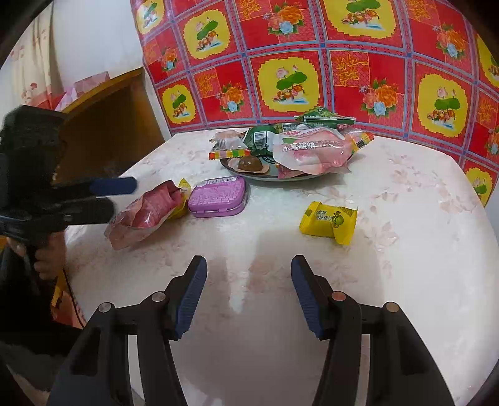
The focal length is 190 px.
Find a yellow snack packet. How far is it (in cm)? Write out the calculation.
Position in the image: (323, 220)
Opposite edges: (324, 236), (331, 205)
Apparent span = √((331 − 324)² + (236 − 205)²) = 32 px
Actual span ≈ 2.3 cm
Depth = focal length × actual span ÷ apparent span = 190 × 2.3 ÷ 32 = 13.7 cm
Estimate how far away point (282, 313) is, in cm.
10.4
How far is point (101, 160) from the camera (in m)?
0.620
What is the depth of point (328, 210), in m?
0.134
